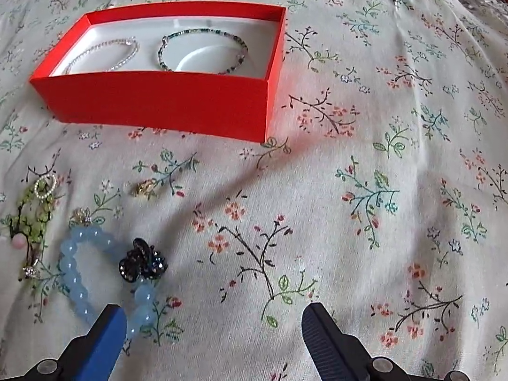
To slide the black hair clip away from the centre of the photo, which side of it should you push on, right or left?
[A] left [B] right
B

With columns numbered from the left edge, is the column shift that would bring the black hair clip to the centre negative or positive?
[A] negative [B] positive
B

